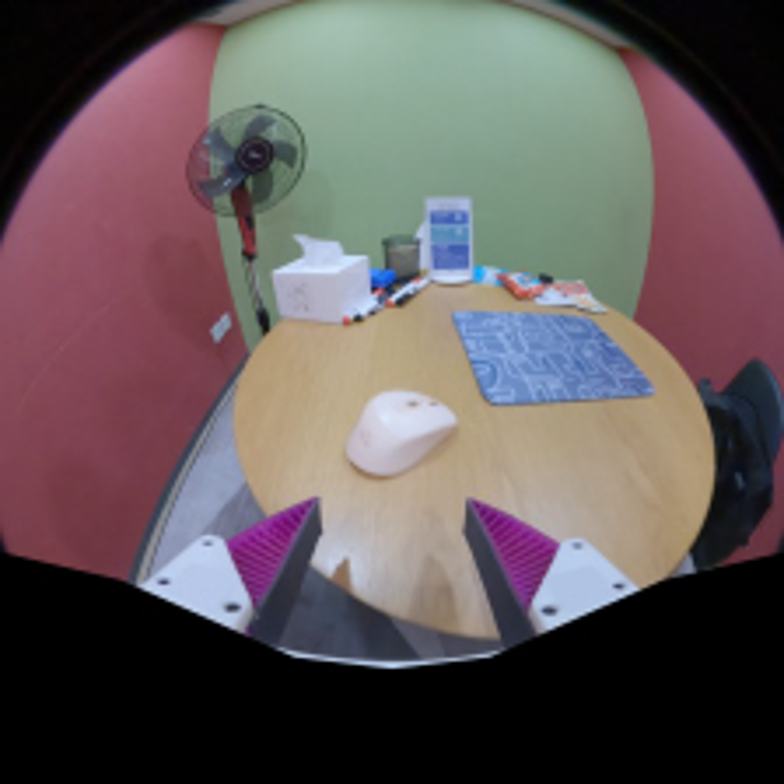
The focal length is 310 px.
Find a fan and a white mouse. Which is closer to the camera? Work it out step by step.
Fan: at (246, 162), depth ≈ 67.1 cm
White mouse: at (397, 428), depth ≈ 26.6 cm
Depths: 26.6 < 67.1
Closer to the camera: white mouse
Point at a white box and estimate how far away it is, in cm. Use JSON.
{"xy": [302, 288], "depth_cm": 49.3}
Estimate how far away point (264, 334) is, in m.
1.24
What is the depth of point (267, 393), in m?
0.37
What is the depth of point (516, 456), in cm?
27.8
